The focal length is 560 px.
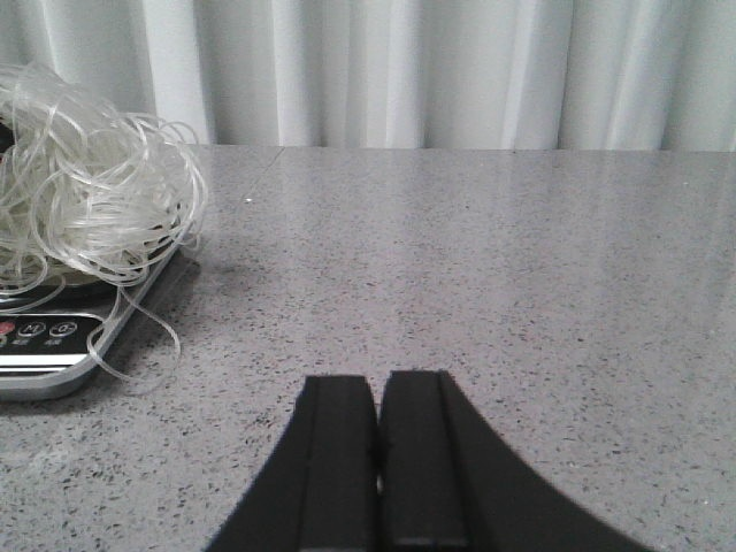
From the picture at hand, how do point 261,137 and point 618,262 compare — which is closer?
point 618,262

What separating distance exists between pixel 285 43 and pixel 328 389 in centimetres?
61.9

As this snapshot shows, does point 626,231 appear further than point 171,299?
Yes

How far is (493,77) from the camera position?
2.211 feet

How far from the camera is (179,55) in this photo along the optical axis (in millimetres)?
662

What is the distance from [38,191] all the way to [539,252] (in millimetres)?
315

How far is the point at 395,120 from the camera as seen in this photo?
2.248 feet

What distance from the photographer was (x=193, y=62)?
0.660m

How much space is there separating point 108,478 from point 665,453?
0.221m

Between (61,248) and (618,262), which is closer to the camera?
(61,248)

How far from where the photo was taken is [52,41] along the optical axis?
0.659 metres

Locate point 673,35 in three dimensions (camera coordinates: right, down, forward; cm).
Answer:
(33.9, -25.0, 62.7)

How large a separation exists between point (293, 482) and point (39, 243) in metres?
0.251

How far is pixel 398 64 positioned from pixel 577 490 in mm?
543

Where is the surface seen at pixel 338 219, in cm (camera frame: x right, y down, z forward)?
(-2.1, -3.7, 47.2)

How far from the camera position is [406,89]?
66.8 cm

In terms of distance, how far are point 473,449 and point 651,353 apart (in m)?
0.254

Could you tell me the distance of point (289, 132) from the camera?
69.7cm

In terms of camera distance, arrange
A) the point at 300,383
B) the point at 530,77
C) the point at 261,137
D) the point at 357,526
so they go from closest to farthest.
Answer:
the point at 357,526 → the point at 300,383 → the point at 530,77 → the point at 261,137

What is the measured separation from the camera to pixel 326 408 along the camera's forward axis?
94mm

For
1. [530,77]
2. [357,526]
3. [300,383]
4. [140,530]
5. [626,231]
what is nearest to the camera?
[357,526]

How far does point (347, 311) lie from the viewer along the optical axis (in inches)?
13.19

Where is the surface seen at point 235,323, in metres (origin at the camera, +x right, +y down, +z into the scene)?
(-0.073, 0.035, 0.321)
